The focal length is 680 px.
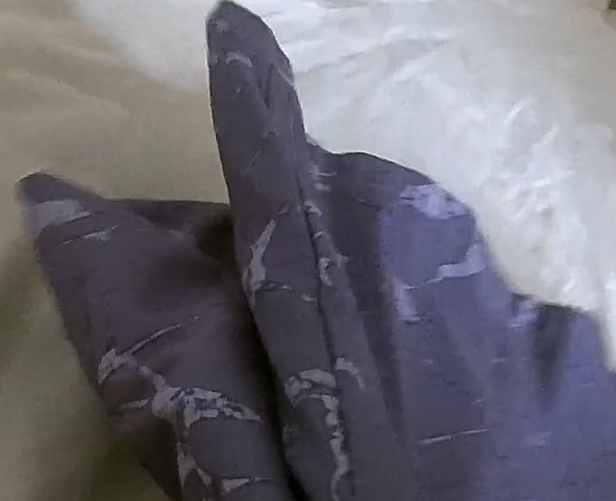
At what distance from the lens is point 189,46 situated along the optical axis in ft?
1.076

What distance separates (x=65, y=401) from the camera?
0.171 m

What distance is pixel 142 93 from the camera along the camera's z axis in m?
0.282

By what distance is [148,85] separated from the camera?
0.288 metres

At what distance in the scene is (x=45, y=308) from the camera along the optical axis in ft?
0.608

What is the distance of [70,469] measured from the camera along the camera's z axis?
15.9 cm

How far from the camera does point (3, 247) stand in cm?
19.0

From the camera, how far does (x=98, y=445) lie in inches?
6.63

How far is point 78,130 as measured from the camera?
24.4 centimetres
